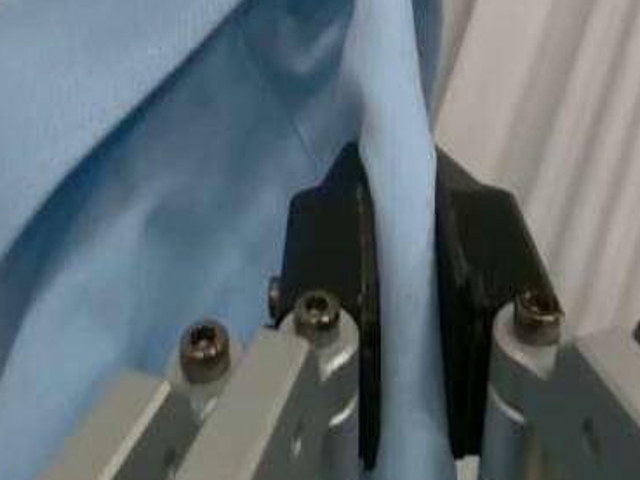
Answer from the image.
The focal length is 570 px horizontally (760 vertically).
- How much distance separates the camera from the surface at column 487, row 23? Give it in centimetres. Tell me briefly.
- 52.4cm or so.
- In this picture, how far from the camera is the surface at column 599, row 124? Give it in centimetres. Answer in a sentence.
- It's roughly 46.7cm from the lens.
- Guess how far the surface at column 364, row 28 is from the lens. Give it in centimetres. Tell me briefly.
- Roughly 12.9cm from the viewpoint.
